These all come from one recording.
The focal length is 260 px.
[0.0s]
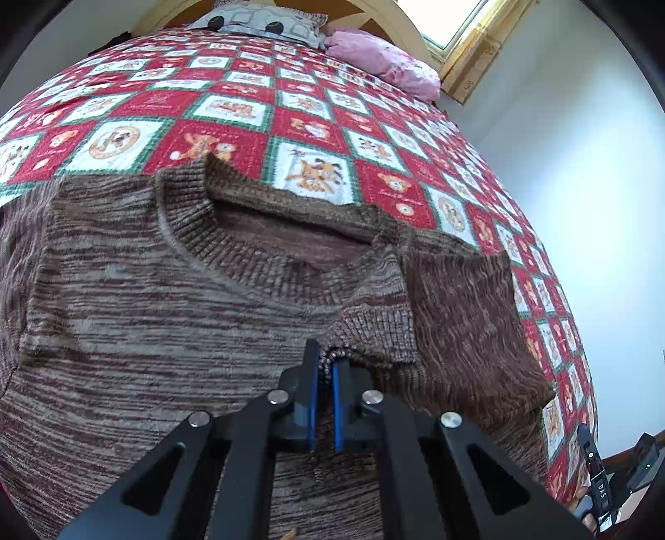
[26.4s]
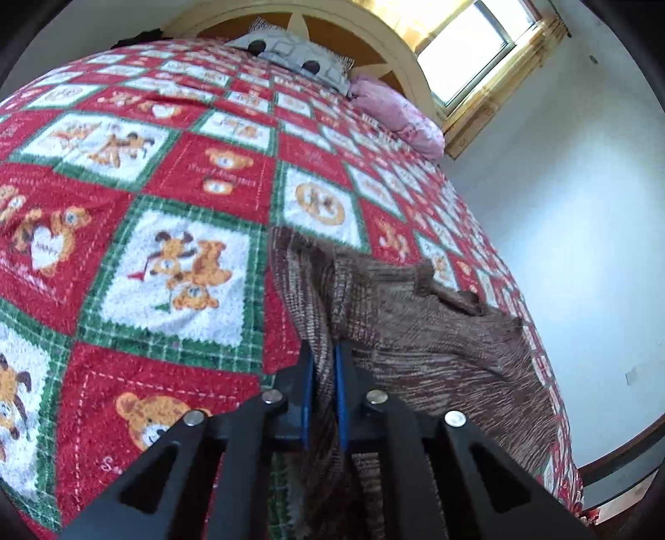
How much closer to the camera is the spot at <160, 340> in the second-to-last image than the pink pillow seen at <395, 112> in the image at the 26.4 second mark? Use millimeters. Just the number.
868
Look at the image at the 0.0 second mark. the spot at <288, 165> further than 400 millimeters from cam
no
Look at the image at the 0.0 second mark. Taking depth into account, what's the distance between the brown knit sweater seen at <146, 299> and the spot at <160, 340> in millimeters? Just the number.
22
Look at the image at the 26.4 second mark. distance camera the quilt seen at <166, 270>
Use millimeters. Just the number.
111
